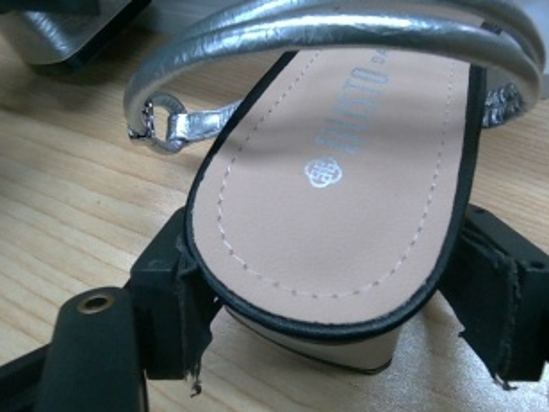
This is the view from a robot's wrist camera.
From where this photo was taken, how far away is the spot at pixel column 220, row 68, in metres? about 0.176 metres
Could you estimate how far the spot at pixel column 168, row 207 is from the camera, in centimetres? about 14.3 centimetres
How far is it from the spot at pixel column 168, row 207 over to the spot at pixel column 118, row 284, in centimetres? about 3.1 centimetres
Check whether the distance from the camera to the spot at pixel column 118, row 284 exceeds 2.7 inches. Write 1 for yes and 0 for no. 1
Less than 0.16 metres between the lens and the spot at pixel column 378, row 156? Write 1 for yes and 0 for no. 1
